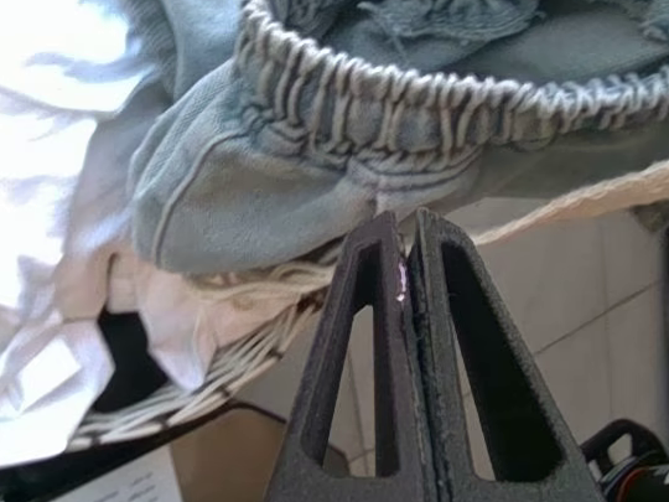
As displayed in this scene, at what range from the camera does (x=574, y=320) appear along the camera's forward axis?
1389 mm

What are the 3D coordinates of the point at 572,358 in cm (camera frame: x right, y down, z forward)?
(41.6, 18.9, 140.4)

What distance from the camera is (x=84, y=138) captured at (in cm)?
38.0

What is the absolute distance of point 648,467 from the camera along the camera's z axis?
0.637m

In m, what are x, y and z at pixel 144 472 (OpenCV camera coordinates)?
(-0.136, 0.159, 0.575)

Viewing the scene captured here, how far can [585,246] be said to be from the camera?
1380mm

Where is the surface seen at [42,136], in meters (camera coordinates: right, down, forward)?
(-0.133, -0.052, 0.369)

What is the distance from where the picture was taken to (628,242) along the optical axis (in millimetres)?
1462

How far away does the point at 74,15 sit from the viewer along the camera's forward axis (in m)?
0.356

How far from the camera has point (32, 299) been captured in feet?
1.315

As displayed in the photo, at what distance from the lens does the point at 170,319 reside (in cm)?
48.7

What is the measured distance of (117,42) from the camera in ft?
1.198
